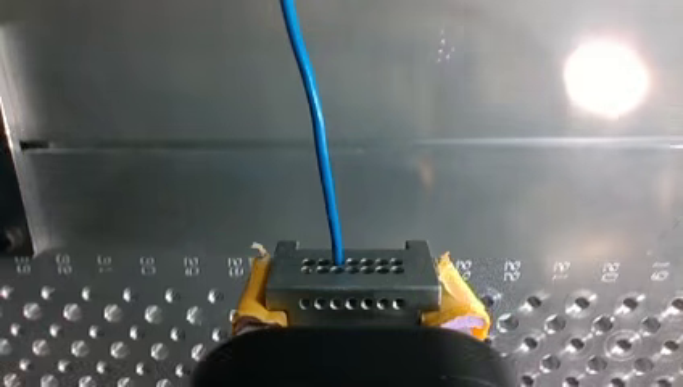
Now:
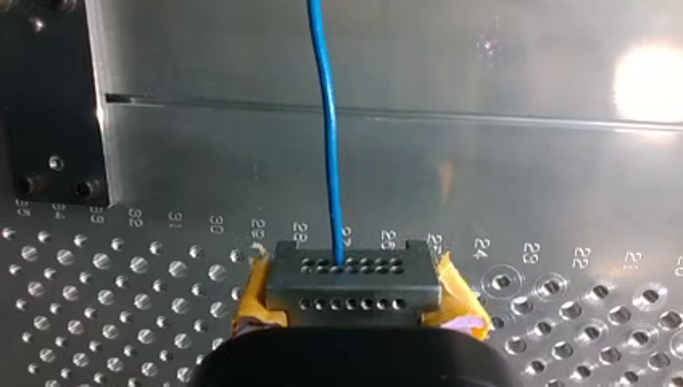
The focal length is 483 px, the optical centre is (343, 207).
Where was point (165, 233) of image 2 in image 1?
[94, 277]
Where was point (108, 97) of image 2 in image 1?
[23, 144]
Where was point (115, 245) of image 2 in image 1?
[45, 294]
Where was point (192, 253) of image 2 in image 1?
[126, 296]
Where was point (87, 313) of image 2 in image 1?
[23, 366]
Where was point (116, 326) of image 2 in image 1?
[55, 376]
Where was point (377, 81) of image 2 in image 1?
[298, 113]
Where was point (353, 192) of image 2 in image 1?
[285, 223]
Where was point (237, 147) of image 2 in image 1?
[162, 186]
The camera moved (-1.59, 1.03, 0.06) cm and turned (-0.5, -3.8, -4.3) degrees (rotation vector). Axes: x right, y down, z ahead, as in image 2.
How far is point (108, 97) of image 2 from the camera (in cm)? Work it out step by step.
Same point in image 1: (23, 144)
Lens distortion: small
Corrected for the turn = (23, 144) rotated by (0.5, 3.8, 4.3) degrees = (72, 121)
Shift in x = 72 - 108 = -36 px
Pixels from centre = 72 - 343 = -271 px
Depth = (focal length × move right - pixels from centre × move ahead) / shift = (483 × (-1.59) - (-271) × 0.06) / (-36) = (-767.97 - (-16.26)) / (-36) = -751.71 / (-36) = 20.9 cm
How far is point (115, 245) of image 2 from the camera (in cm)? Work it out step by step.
Same point in image 1: (45, 294)
Lens distortion: small
Corrected for the turn = (45, 294) rotated by (0.5, 3.8, 4.3) degrees = (83, 266)
Shift in x = 83 - 115 = -32 px
Pixels from centre = 83 - 343 = -260 px
Depth = (focal length × move right - pixels from centre × move ahead) / shift = (483 × (-1.59) - (-260) × 0.06) / (-32) = (-767.97 - (-15.6)) / (-32) = -752.37 / (-32) = 23.5 cm
